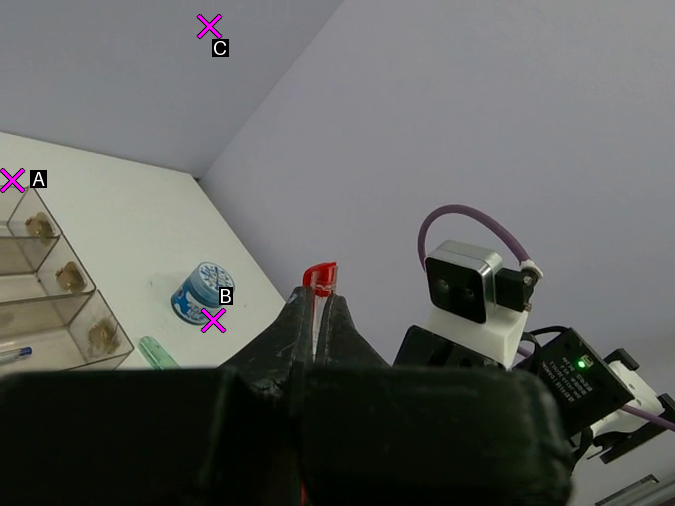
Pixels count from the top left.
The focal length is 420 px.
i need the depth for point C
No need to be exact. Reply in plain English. Somewhere near 68 cm.
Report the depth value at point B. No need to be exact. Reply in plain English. Roughly 64 cm from the viewpoint.
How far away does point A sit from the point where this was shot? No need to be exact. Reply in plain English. Point A sits about 55 cm away.
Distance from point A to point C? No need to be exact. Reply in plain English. Roughly 38 cm.
